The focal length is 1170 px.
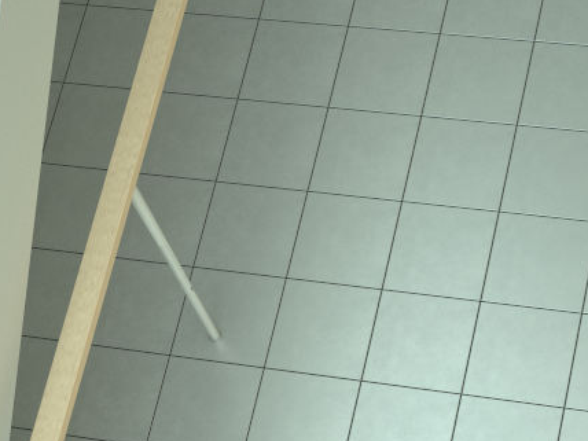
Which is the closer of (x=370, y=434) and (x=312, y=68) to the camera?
(x=370, y=434)

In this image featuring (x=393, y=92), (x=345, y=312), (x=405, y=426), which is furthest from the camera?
(x=393, y=92)

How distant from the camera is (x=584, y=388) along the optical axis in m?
3.58

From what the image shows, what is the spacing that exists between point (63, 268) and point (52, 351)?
0.99 feet

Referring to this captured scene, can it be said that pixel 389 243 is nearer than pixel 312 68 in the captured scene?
Yes

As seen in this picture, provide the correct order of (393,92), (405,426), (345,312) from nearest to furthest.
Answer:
(405,426) < (345,312) < (393,92)

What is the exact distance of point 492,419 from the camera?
11.8 ft

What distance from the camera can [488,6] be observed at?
442cm

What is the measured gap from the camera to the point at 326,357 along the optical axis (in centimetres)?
382

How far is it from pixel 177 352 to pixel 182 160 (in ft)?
2.36

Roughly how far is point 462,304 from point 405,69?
91 cm

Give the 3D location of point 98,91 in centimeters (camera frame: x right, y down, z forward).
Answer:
(-67, -41, 457)

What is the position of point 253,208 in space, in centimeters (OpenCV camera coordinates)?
(-13, -3, 418)

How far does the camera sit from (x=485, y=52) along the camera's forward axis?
4.32m

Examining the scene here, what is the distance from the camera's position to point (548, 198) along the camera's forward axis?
13.0 feet

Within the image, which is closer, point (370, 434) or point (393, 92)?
point (370, 434)

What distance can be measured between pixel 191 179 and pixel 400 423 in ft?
3.85

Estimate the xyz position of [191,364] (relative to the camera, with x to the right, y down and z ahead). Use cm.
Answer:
(-34, 45, 391)

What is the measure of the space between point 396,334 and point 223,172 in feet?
2.86

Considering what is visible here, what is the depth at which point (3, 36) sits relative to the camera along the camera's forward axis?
9.53ft

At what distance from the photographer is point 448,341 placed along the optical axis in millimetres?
3764

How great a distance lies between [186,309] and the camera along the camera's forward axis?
4.03 meters

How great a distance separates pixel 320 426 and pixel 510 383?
1.99 ft
